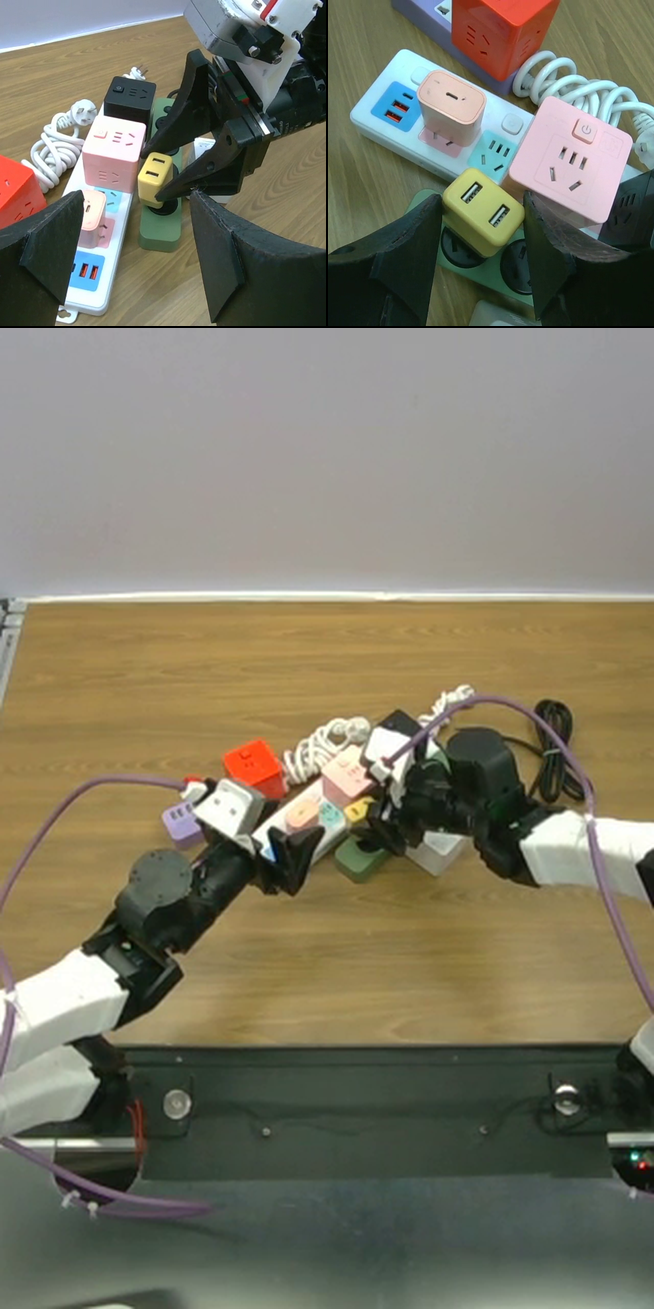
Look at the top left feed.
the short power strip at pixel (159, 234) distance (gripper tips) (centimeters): 14.8
